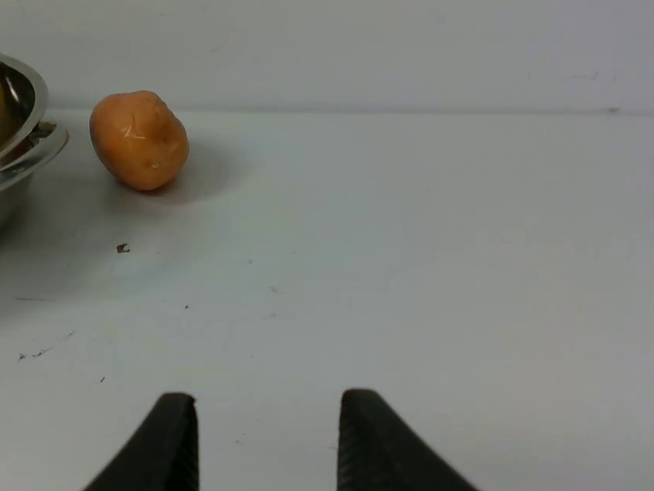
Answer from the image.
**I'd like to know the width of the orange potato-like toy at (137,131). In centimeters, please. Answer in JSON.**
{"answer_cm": 7.1}

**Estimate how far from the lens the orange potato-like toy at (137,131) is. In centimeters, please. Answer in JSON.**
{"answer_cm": 44.4}

